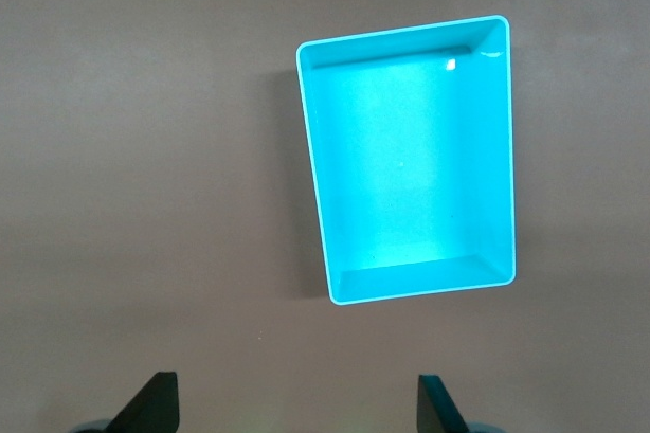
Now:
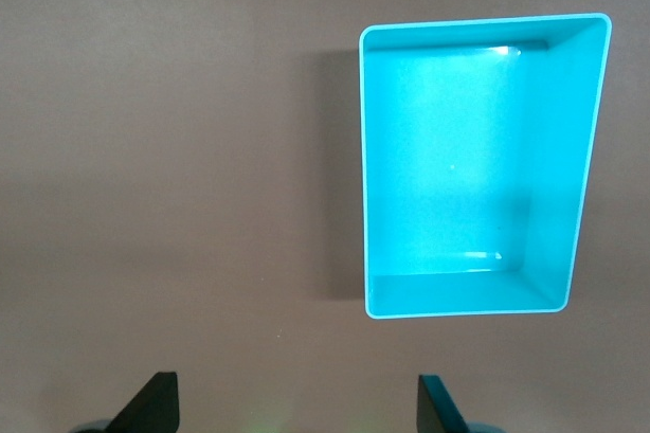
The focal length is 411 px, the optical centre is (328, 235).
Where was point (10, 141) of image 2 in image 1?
[4, 174]
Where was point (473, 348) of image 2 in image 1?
[445, 335]
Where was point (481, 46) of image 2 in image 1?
[412, 55]
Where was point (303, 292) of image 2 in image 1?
[278, 293]
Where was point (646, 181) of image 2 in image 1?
[578, 162]
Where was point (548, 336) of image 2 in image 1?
[514, 317]
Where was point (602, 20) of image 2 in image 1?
[501, 21]
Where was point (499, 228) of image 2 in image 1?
[451, 216]
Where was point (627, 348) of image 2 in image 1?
[590, 323]
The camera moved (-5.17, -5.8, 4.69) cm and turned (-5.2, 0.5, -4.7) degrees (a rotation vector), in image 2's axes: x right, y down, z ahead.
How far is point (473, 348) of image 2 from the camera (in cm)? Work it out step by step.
Match in image 1: (445, 335)
Lens distortion: small
Without the rotation = (445, 335) rotated by (5.2, -0.5, 4.7) degrees = (432, 305)
Shift in y = 305 - 348 = -43 px
Pixels from centre = 305 - 235 = 70 px
Depth = (focal length * move down - pixels from centre * move ahead) / shift = (411 * (-5.8) - 70 * 4.69) / (-43) = (-2383.8 - 328.3) / (-43) = -2712.1 / (-43) = 63.1 cm
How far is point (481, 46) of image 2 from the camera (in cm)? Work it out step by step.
Match in image 1: (412, 55)
Lens distortion: small
Without the rotation = (412, 55) rotated by (5.2, -0.5, 4.7) degrees = (429, 17)
Shift in x = 429 - 481 = -52 px
Pixels from centre = 429 - 328 = 101 px
Depth = (focal length * move right - pixels from centre * move ahead) / shift = (411 * (-5.17) - 101 * 4.69) / (-52) = (-2124.87 - 473.69) / (-52) = -2598.56 / (-52) = 50.0 cm
